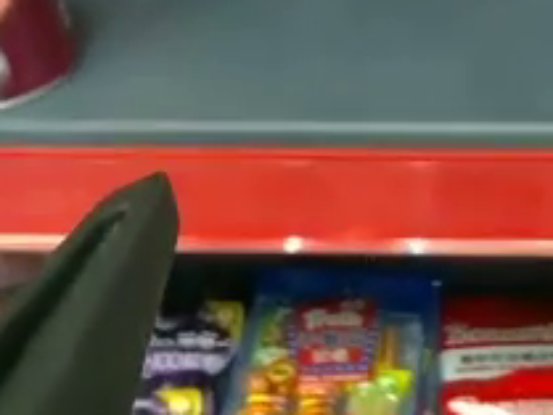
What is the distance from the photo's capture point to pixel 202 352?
0.769 meters

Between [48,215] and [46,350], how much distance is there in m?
0.269

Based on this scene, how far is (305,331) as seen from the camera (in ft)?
2.433

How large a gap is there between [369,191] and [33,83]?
145mm

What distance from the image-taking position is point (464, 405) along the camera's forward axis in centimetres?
66.0

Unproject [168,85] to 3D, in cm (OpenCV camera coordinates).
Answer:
(-4.2, -4.9, 37.1)

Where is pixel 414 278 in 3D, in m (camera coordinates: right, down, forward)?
(0.126, 0.066, 0.775)

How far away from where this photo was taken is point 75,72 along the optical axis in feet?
1.273

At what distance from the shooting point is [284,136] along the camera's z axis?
13.32 inches

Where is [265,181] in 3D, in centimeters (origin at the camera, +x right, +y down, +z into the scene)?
(-0.2, -0.9, 33.6)

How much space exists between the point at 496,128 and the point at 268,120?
0.288ft

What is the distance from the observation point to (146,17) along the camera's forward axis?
420 millimetres

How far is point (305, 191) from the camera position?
1.095ft

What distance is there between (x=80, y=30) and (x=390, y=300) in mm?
421

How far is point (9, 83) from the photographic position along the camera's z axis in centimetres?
37.0

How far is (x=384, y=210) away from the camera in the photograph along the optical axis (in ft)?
1.077

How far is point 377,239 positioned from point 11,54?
0.159 metres
